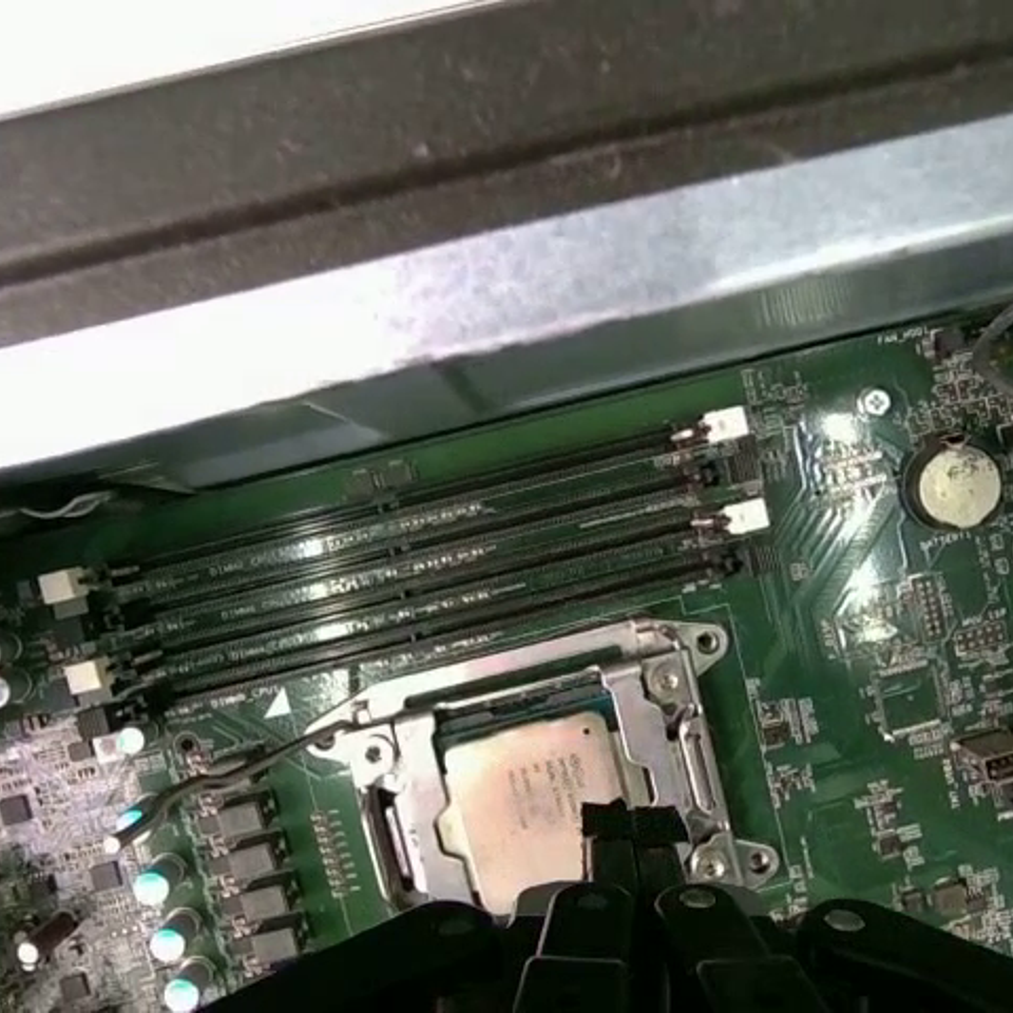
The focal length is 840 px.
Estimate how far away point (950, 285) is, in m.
0.171
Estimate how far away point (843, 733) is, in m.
0.204
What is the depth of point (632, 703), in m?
0.193
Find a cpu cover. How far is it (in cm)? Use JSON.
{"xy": [670, 716], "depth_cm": 19.8}
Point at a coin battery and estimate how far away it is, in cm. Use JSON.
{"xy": [948, 484], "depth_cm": 19.7}
